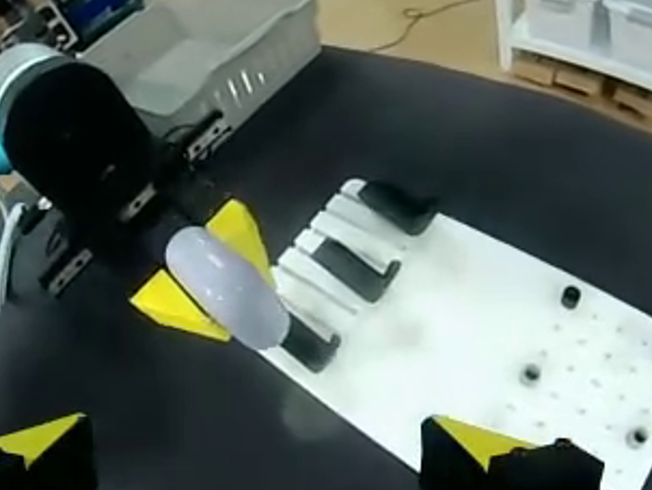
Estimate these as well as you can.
### At what distance from the camera does the point at (37, 465) appear? No need to be exact.
3 inches from the camera.

### Tell me the distance from the viewpoint to the case at (223, 288). No need to be exact.
I'd say 6 inches.

### If you stretched a string from the point at (147, 3) straight to the case at (223, 288), how long would it be? No need to be exact.
153 inches or so.

### Let me know the depth of the point at (247, 80). No need to be exact.
Somewhere near 18 inches.

### Which one is more in the foreground, the point at (460, 57) or the point at (560, 3)?
Going with the point at (560, 3).

